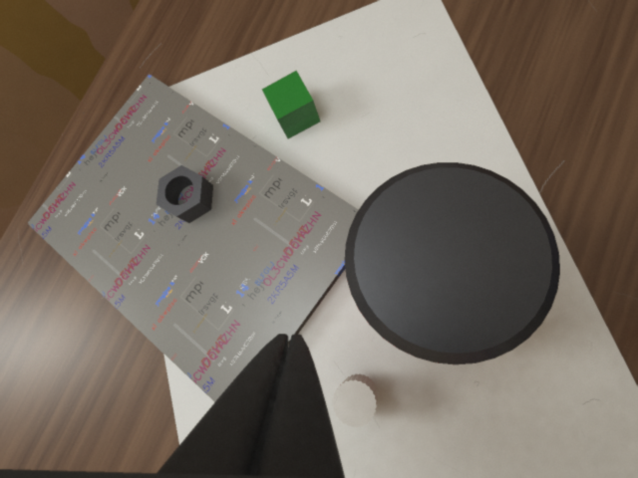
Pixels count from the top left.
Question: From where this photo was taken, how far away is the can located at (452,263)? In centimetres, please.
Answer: 13.0

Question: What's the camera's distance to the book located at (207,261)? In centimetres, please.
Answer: 25.4

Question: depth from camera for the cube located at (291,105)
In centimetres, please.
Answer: 25.2

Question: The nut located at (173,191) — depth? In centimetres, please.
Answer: 26.3

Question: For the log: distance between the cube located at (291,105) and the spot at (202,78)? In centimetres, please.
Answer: 10.2

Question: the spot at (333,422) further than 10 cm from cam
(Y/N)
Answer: Y.

